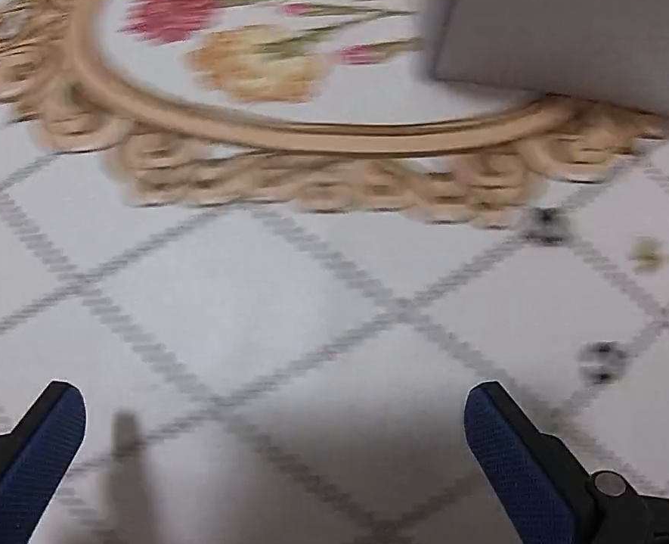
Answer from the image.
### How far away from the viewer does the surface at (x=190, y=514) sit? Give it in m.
0.121

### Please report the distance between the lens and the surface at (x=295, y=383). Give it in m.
0.135

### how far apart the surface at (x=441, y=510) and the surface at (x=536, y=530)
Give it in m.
0.056

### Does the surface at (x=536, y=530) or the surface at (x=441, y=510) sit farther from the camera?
surface at (x=441, y=510)

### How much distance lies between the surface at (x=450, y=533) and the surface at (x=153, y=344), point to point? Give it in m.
0.110

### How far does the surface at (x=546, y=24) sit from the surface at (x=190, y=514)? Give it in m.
0.199

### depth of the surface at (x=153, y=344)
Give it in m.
0.136

